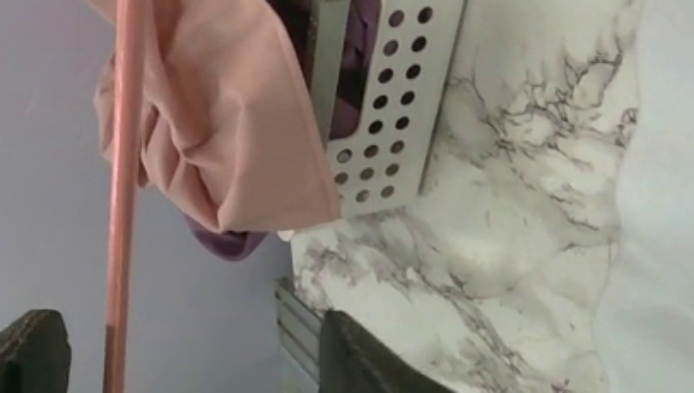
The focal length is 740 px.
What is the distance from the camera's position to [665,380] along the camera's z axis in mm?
285

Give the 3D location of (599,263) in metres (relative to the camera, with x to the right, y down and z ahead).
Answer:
(0.099, 0.028, 0.319)

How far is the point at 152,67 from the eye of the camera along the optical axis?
0.33m

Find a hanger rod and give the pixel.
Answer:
[127, 161]

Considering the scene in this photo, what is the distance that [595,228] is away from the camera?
1.040 ft

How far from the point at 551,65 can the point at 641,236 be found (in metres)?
0.08

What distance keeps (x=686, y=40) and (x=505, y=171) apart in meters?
0.12

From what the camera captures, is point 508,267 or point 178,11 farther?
point 508,267

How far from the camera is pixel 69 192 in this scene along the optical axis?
63.9 cm

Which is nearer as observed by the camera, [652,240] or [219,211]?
[652,240]

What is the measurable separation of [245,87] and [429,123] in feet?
0.40

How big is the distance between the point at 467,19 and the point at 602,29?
0.291ft

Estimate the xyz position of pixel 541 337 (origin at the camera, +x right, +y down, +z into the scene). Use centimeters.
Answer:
(8.8, 6.6, 36.0)

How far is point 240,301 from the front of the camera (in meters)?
0.73

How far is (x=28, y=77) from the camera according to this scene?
60.6 centimetres

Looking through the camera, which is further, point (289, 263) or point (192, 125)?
point (289, 263)

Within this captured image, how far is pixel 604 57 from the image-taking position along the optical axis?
300 mm

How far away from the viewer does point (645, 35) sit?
0.28 metres
